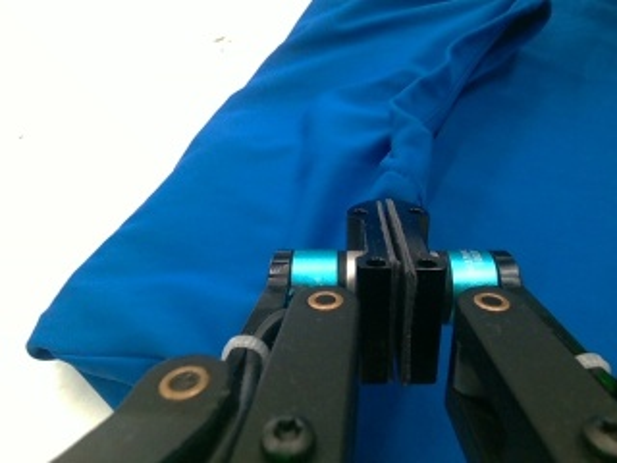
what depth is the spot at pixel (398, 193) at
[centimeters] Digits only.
16
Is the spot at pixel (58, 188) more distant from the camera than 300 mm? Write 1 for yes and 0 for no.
0
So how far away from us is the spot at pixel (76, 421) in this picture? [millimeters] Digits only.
146
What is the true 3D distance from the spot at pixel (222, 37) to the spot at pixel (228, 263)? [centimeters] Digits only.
18
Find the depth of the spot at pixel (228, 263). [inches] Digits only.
7
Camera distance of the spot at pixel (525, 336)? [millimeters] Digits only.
64
